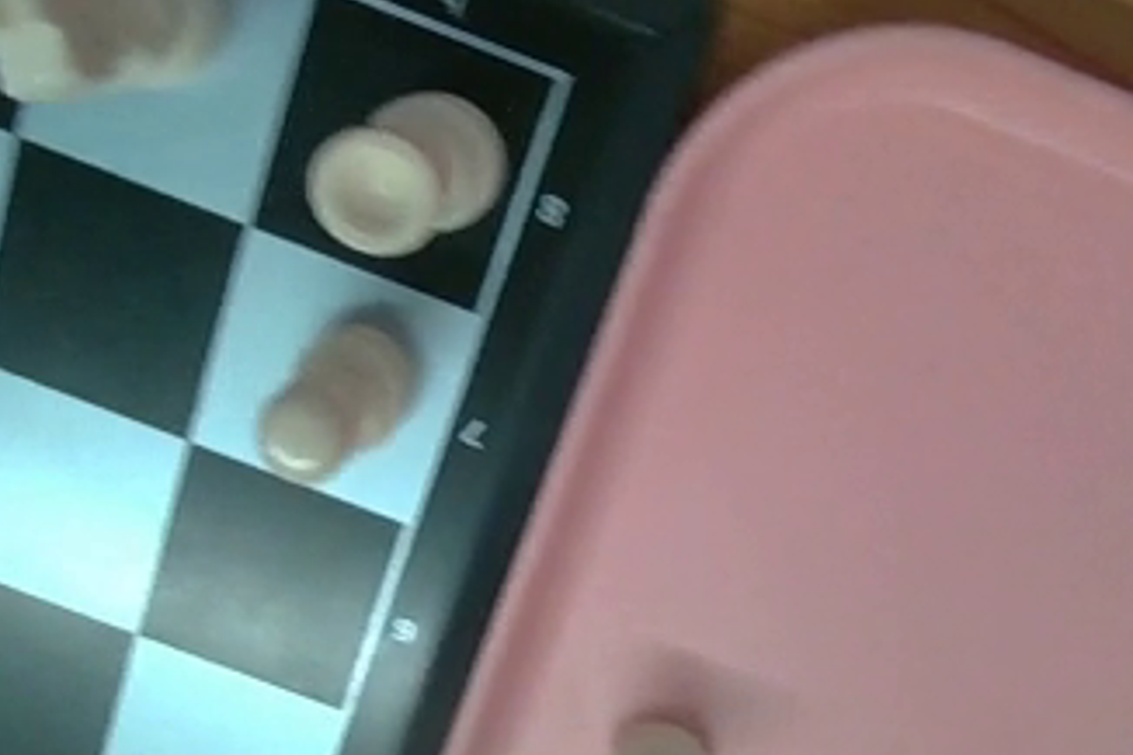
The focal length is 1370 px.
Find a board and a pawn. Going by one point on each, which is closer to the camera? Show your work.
Board: pixel (5, 725), depth ≈ 20.2 cm
Pawn: pixel (352, 387), depth ≈ 16.6 cm
Comparison: 16.6 < 20.2
Closer to the camera: pawn
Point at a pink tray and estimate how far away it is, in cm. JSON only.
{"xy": [988, 353], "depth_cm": 18.7}
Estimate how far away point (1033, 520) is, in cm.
19.5
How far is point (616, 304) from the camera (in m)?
0.18
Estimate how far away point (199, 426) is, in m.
0.18
